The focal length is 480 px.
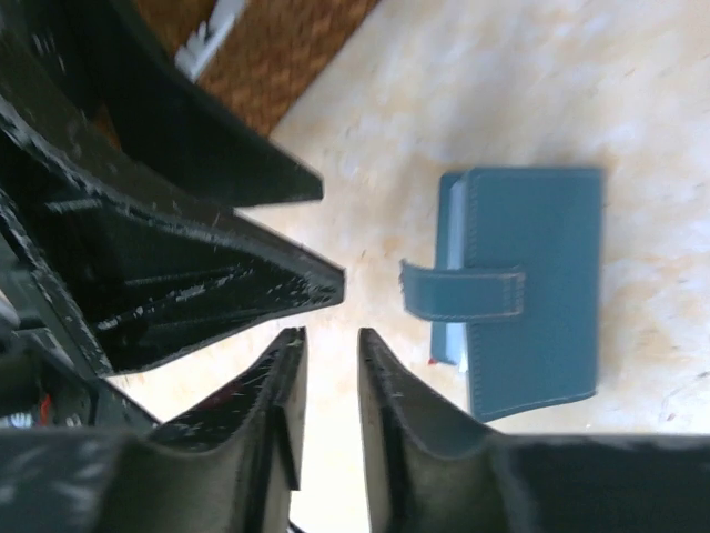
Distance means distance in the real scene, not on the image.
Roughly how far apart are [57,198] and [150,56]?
0.238ft

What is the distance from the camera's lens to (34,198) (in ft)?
0.357

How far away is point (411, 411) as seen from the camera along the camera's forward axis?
8.2cm

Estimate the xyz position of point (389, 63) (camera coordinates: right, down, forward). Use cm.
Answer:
(2.0, -11.5, 27.4)

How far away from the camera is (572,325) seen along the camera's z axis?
0.698ft

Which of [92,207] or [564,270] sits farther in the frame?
[564,270]

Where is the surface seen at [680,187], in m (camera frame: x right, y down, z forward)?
(0.141, -0.035, 0.211)

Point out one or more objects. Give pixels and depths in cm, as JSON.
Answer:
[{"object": "card holder", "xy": [531, 289], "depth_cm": 20.5}]

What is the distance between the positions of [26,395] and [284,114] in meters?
0.383

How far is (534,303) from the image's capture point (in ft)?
0.674

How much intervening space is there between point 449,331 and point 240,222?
150mm

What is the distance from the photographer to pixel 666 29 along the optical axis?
0.209 metres

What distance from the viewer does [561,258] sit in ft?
0.689

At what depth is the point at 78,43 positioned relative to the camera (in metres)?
0.155

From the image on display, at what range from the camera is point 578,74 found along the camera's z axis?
0.746 feet

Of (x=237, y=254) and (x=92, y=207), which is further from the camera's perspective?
(x=237, y=254)

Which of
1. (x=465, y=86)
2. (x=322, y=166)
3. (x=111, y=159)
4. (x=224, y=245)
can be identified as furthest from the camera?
(x=322, y=166)

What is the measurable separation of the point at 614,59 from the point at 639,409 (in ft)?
0.528
